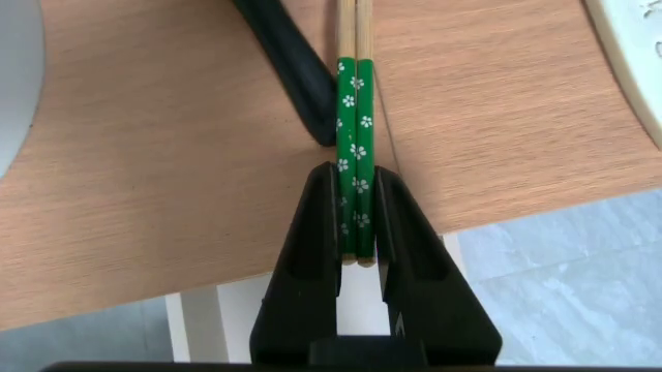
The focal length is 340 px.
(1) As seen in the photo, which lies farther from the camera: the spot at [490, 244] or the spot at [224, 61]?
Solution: the spot at [490, 244]
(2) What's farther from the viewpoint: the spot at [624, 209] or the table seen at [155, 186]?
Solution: the spot at [624, 209]
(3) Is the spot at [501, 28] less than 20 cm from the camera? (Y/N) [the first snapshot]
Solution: Y
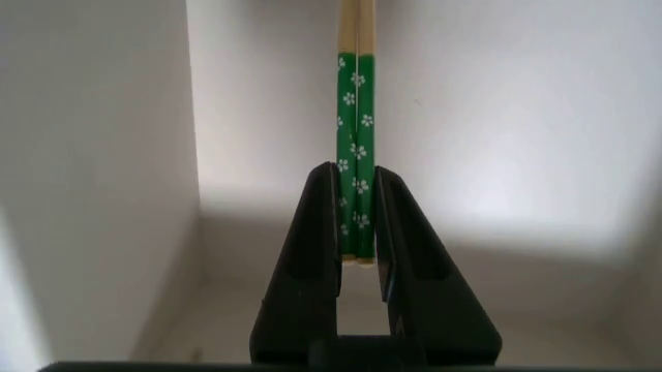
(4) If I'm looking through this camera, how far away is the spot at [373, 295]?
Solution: 24.6 cm
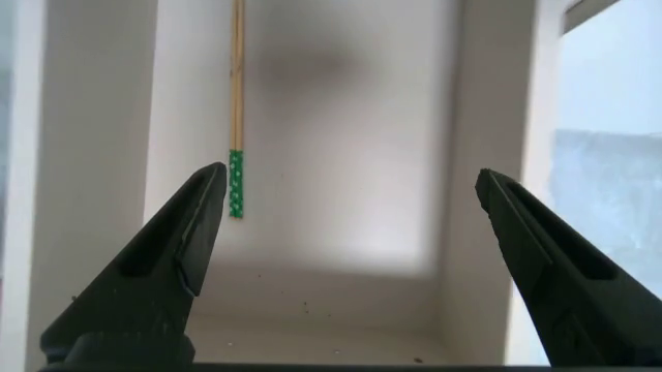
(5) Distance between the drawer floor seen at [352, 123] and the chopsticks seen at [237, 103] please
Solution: 12.5 cm
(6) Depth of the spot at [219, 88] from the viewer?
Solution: 36.1 cm
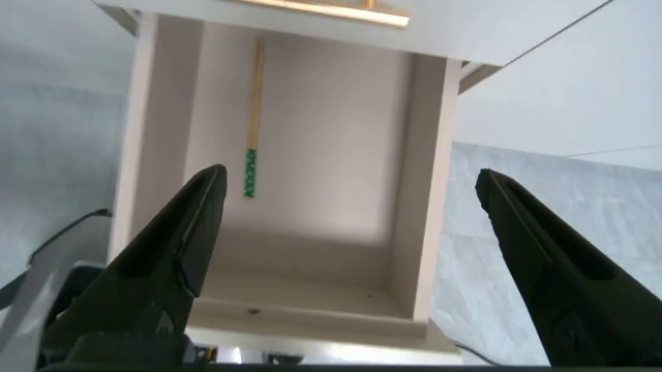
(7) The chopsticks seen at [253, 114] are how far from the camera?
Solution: 48.6 cm
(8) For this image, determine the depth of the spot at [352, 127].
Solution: 49.2 cm
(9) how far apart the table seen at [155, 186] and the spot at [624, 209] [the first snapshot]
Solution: 115.2 cm
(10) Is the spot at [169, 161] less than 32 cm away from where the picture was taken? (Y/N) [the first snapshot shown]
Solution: Y
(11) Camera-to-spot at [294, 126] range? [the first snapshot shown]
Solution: 15.0 cm
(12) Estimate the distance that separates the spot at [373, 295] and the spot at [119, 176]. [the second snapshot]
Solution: 17.9 cm
